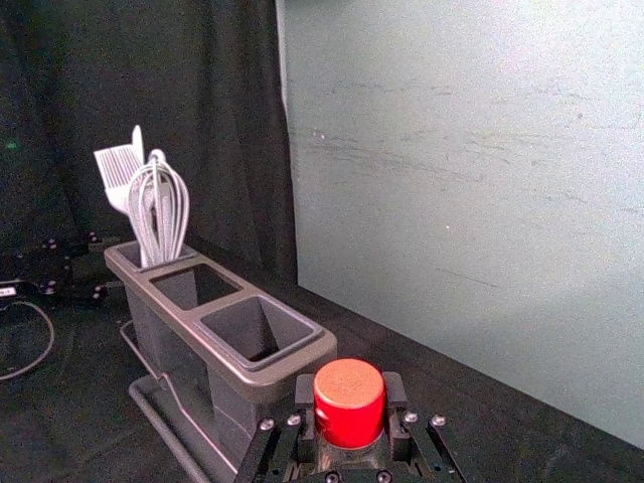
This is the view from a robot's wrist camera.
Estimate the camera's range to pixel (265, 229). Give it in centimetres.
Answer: ~104 centimetres
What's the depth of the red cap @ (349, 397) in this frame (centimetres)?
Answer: ~14 centimetres
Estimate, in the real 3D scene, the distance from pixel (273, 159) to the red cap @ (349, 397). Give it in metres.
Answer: ~0.88 metres
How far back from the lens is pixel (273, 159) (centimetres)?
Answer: ~97 centimetres
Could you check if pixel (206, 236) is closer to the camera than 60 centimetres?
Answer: Nope
